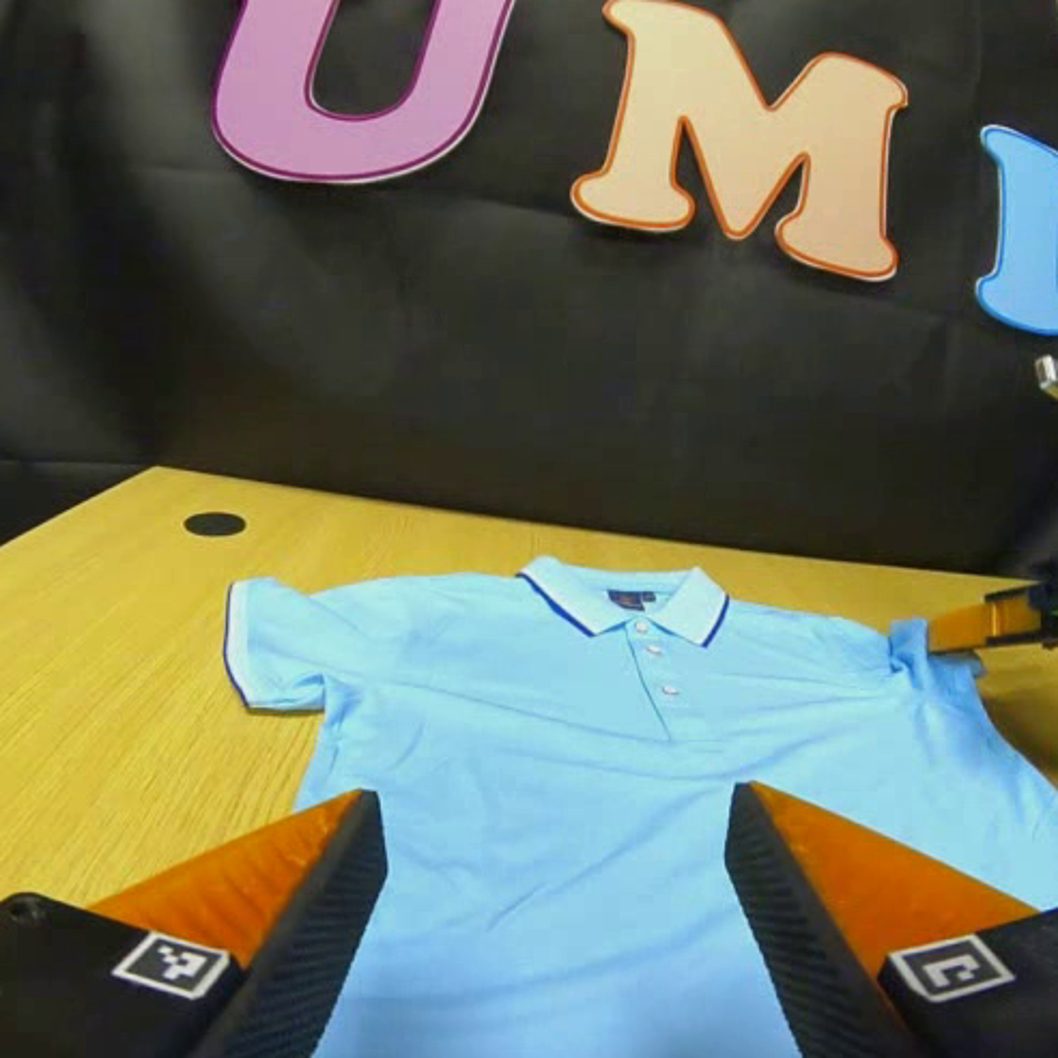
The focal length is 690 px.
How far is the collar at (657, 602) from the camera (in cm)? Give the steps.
True span ≈ 14.6 cm
Endpoints: (539, 592), (725, 609)
Apparent span = √((725 - 539)² + (609 - 592)²) = 187 px
Distance = focal length · true span / apparent span = 690 · 14.6 / 187 = 53.9 cm
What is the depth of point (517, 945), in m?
0.204
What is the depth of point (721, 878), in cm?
24.5
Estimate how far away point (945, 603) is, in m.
0.613
